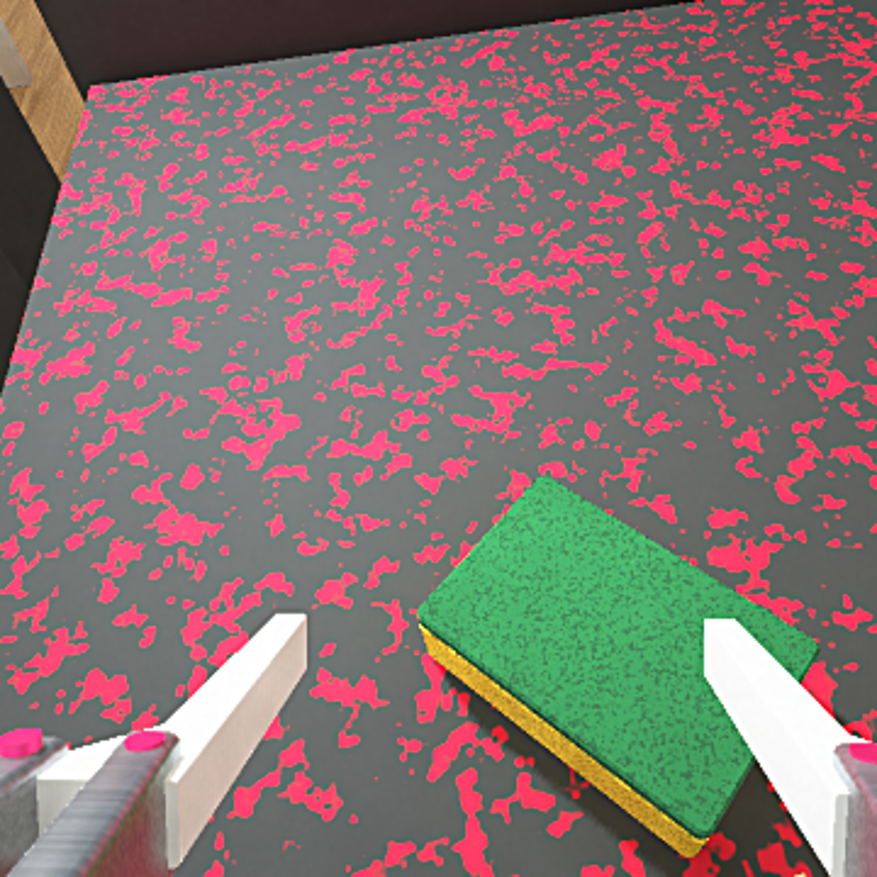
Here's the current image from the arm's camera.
In the camera on the hand, the sponge located at (605, 656) is how much up or down from the gripper center line? Round it. Answer in a sentence. The vertical component of the sponge located at (605, 656)'s offset from the gripper axis, in the wrist image, is 3 centimeters down.
Please say distance from gripper finger tip until the spot at (717, 157). Round it. Reply in plain English. Straight-line range from the fingertips to the spot at (717, 157): 33 centimeters.
On which side, left or right, of the fingers is the sponge located at (605, 656)? Answer in a sentence. With the gripper as reference, the sponge located at (605, 656) sits to the right.
